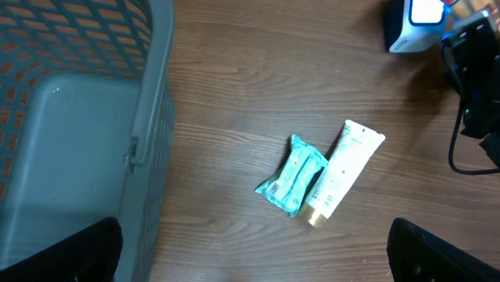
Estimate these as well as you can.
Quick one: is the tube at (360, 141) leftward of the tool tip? No
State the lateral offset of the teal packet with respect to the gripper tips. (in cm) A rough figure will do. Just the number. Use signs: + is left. -5
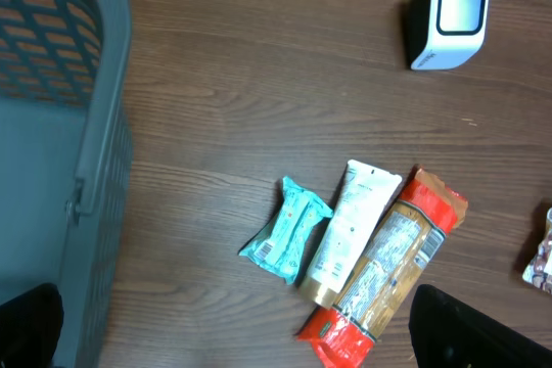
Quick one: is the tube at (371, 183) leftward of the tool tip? No
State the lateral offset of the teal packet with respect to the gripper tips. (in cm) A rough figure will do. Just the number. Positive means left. -6
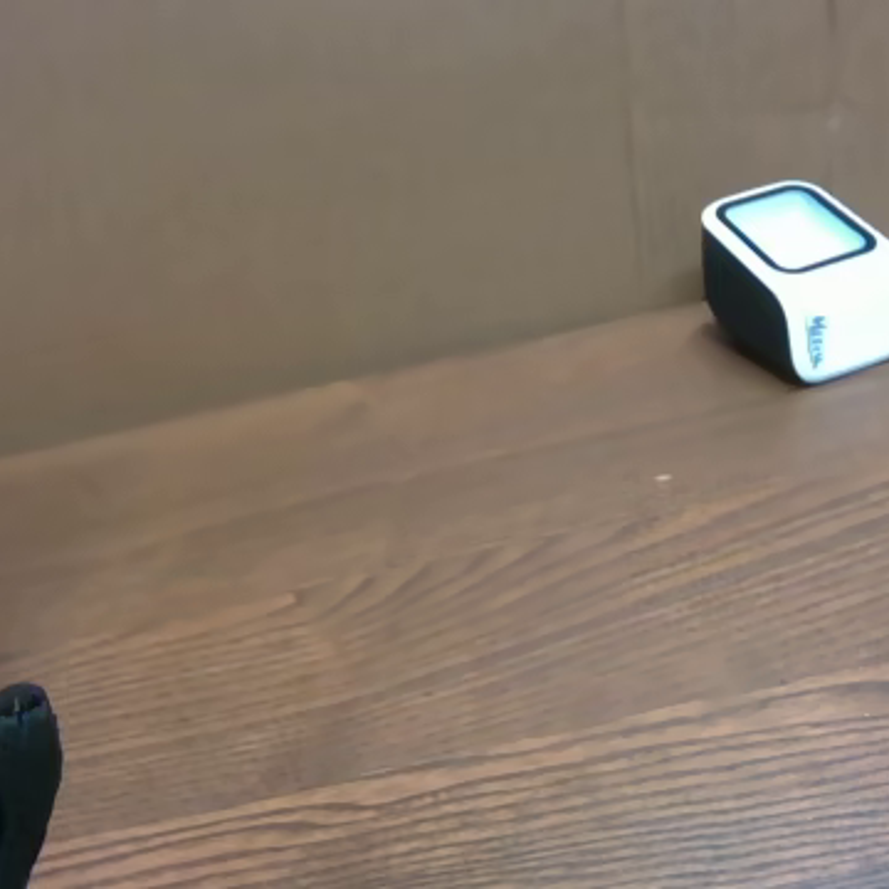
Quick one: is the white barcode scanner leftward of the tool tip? No
